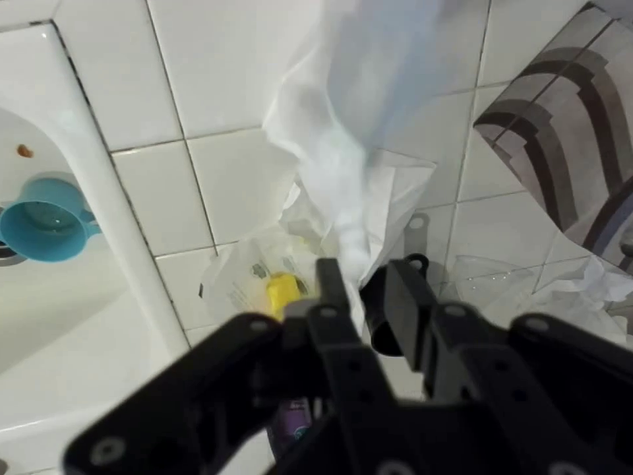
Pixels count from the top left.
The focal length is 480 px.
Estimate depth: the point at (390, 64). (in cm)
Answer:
Roughly 35 centimeters.
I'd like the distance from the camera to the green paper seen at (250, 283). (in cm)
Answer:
I can't spot any green paper.
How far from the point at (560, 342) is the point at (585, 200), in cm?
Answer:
I get 21 centimeters.
